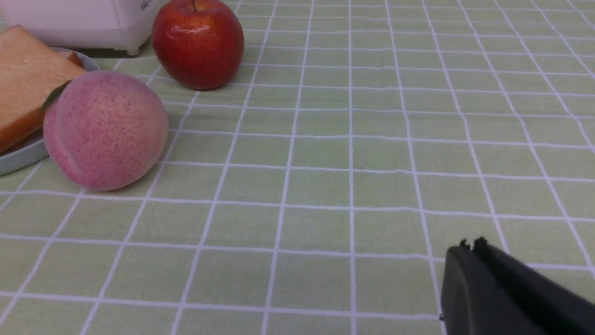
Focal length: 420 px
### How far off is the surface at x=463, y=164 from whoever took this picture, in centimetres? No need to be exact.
Approx. 32 centimetres.

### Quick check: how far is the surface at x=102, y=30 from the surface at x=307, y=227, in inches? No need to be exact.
Approx. 11 inches.

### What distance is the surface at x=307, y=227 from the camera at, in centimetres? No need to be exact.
Approx. 28 centimetres.

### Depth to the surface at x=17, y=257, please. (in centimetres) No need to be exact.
Approx. 26 centimetres.

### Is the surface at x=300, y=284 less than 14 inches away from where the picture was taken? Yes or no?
Yes.

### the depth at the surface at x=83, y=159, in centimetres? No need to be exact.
Approx. 26 centimetres.

